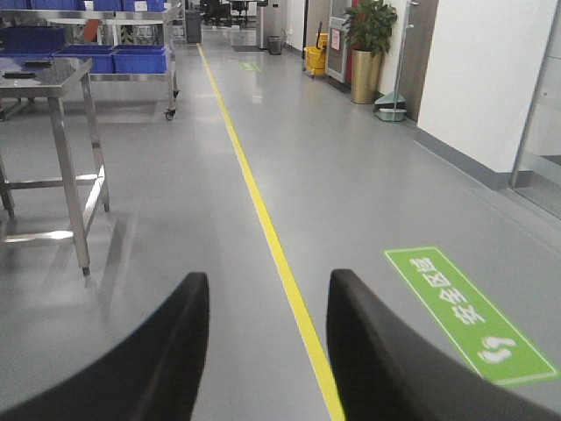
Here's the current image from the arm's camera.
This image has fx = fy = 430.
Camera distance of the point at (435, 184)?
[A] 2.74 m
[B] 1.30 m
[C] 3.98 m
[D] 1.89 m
A
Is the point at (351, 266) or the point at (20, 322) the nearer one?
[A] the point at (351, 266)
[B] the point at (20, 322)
B
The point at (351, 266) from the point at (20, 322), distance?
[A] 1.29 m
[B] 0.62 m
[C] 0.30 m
A
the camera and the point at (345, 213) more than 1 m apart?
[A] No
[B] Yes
B
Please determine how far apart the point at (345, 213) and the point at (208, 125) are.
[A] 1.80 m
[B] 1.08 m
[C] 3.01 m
A
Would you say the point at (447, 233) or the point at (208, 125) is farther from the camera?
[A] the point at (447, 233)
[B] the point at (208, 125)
B
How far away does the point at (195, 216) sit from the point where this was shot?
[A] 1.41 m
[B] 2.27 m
B
